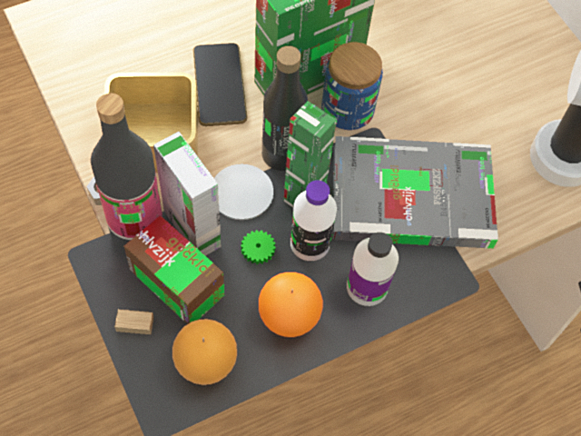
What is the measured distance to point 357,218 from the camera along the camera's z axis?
1270 mm

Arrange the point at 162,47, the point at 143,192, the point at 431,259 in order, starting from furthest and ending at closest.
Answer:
the point at 162,47
the point at 431,259
the point at 143,192

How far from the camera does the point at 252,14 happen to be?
57.87 inches

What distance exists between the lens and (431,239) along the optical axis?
1.270 m

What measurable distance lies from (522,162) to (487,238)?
0.540 feet

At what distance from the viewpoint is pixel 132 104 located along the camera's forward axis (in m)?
1.372

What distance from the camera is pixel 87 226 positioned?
2130 millimetres

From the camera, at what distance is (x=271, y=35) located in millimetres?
1247

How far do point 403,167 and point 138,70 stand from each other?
1.440ft

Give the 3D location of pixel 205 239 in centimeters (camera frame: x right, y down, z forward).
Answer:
(-11.4, 2.9, 121.9)

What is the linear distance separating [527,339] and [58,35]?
122.9 cm

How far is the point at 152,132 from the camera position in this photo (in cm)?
135.0

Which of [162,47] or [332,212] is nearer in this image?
[332,212]

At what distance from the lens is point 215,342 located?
44.27 inches

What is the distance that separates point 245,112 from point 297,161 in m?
0.210

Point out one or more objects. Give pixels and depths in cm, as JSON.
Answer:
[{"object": "book", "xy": [414, 192], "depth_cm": 129.4}, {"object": "bottle", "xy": [123, 173], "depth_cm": 108.5}, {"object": "box", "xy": [175, 270], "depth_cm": 116.6}]

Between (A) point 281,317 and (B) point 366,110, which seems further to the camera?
(B) point 366,110

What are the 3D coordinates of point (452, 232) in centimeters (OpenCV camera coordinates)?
(22.6, 2.1, 126.6)
